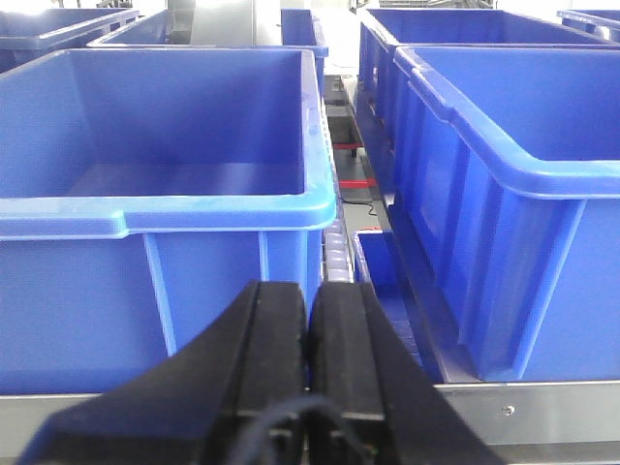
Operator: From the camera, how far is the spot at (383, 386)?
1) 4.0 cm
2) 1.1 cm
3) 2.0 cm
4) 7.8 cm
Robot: 4
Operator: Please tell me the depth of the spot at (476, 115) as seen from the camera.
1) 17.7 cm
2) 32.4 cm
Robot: 2
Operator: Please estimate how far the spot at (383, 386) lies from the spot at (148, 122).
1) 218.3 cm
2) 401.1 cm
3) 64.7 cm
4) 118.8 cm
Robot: 3
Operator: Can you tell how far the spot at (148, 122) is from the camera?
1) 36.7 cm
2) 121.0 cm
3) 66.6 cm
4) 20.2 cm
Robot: 3
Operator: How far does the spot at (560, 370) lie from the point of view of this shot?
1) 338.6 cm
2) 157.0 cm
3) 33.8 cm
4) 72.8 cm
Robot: 3
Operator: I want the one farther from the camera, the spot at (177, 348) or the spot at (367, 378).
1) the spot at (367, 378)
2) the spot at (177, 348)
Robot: 2
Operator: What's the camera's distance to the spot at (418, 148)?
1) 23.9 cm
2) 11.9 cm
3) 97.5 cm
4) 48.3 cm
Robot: 4
